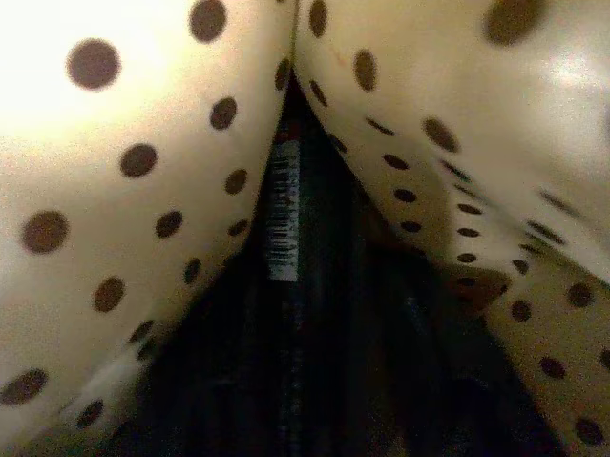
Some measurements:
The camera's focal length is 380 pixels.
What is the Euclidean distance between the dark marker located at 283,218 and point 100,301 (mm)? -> 32 millimetres.
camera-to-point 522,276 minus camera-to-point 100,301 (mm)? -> 22 millimetres.
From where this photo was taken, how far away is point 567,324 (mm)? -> 70 millimetres.
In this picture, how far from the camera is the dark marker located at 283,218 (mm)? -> 69 millimetres.
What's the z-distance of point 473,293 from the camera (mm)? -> 81 millimetres.
